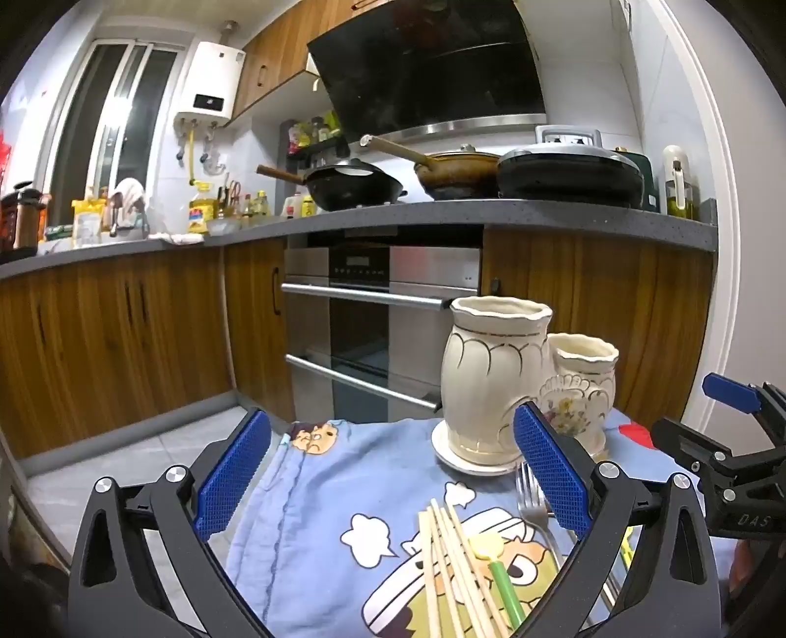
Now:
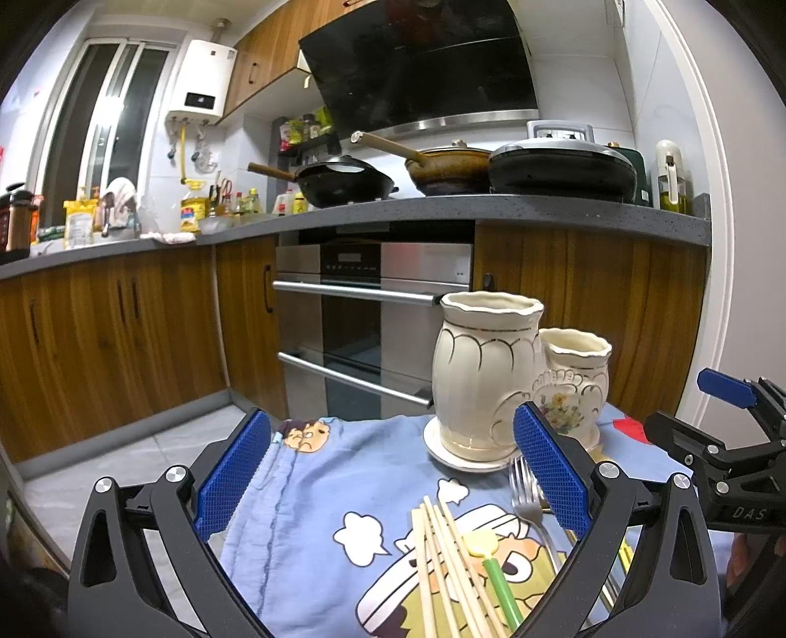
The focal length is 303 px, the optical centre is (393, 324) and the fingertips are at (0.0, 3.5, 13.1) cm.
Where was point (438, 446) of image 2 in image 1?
[446, 449]
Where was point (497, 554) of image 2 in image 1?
[503, 557]
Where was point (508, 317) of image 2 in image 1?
[517, 322]
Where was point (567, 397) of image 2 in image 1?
[574, 402]
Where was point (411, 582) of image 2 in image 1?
[418, 584]
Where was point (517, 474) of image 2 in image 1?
[523, 478]
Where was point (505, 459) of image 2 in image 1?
[512, 463]
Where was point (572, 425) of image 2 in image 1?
[578, 430]
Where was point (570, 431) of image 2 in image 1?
[576, 436]
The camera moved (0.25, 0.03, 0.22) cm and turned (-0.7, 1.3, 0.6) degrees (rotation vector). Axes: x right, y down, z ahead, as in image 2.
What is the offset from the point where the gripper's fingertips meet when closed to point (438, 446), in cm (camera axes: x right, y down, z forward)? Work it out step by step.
In image 1: (446, 449)
Lens distortion: small
Corrected for the turn = (446, 449) rotated by (0.7, -1.3, -0.6) degrees = (440, 444)
Disparity in x = 440 - 438 = 2 px, too small to triangulate
Depth by eye: about 25.9 cm
Right of the camera: about 4.1 cm
Down from the camera: about 11.2 cm
Offset = (right, down, depth) - fingertips = (4.1, 11.2, 25.9) - (0.0, 3.5, 13.1) = (4.1, 7.7, 12.8) cm
If I closed now, would that point be between the fingertips? no
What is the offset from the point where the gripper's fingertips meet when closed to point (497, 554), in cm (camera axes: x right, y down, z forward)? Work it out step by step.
In image 1: (503, 557)
Lens distortion: too large to triangulate
Depth by eye: about 15.6 cm
Right of the camera: about 7.3 cm
Down from the camera: about 16.0 cm
Offset = (right, down, depth) - fingertips = (7.3, 16.0, 15.6) - (0.0, 3.5, 13.1) = (7.3, 12.5, 2.5) cm
If I closed now, would that point be between the fingertips? no
